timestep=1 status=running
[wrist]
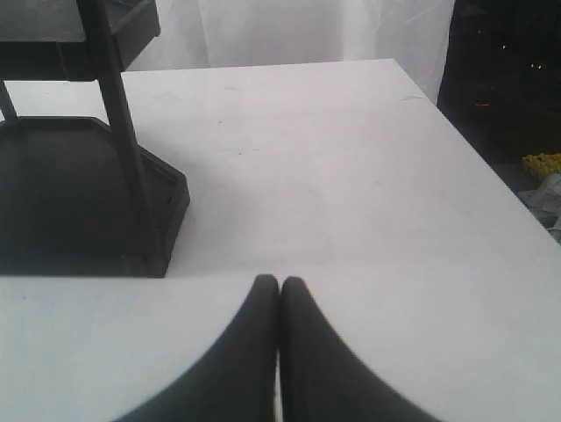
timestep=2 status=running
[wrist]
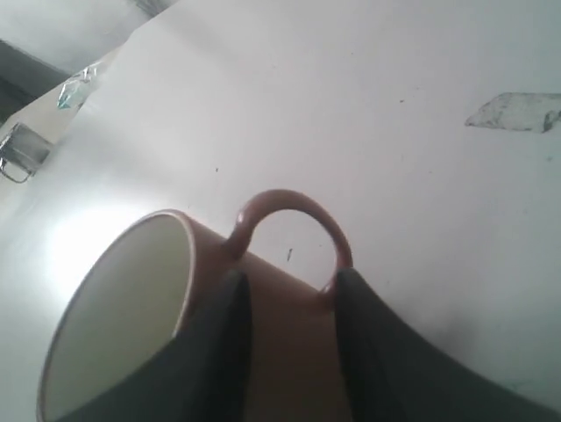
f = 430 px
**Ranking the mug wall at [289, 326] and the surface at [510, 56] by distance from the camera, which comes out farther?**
the surface at [510, 56]

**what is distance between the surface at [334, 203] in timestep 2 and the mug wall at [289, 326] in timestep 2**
about 12.2 centimeters

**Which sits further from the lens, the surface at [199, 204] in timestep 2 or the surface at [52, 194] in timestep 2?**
the surface at [52, 194] in timestep 2

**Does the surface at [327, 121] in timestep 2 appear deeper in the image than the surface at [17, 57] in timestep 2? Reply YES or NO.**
NO

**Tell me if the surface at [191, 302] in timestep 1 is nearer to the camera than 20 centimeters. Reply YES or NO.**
NO

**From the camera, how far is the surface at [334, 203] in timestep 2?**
about 24.4 centimeters

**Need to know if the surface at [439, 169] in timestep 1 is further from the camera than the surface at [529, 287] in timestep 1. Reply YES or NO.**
YES

